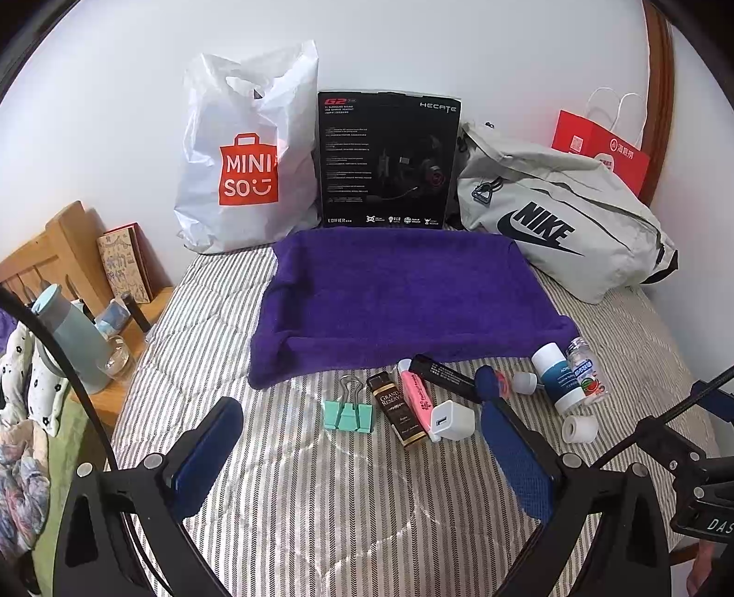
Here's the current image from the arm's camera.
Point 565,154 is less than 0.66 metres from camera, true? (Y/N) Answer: Y
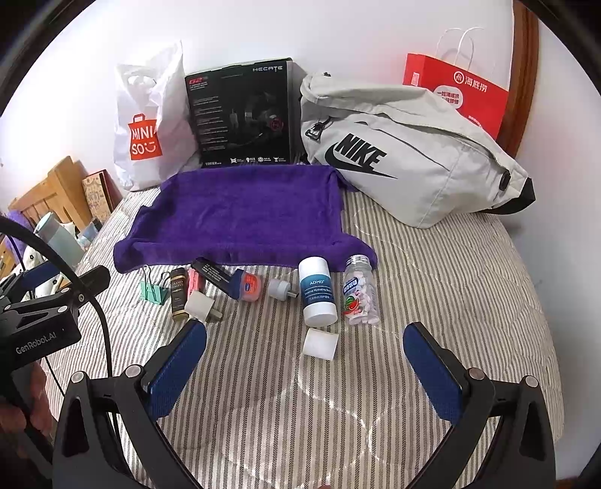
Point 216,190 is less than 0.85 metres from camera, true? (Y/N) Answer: Y
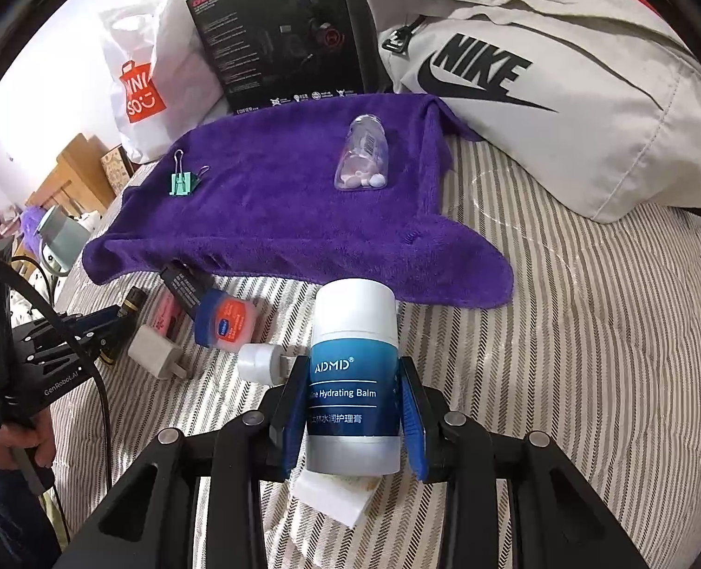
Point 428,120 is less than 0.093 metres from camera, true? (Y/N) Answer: N
